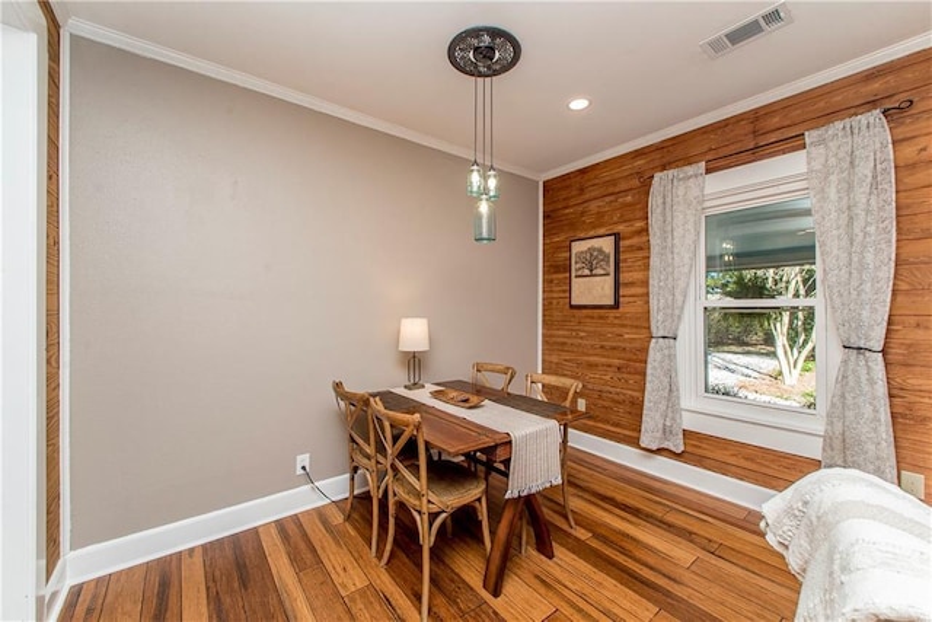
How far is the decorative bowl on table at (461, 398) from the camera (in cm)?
236.9
